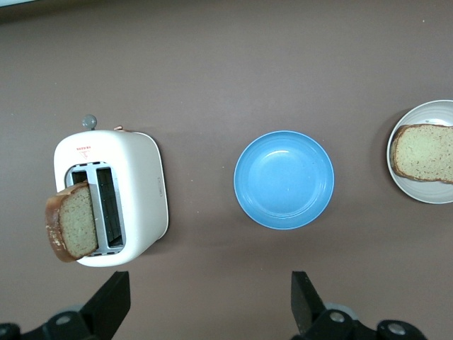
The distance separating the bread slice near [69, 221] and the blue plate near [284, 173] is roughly 38.5cm.
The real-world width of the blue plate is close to 19.5cm.
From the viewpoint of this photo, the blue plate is 55.9cm away.
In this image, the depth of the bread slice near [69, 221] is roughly 38.2cm.
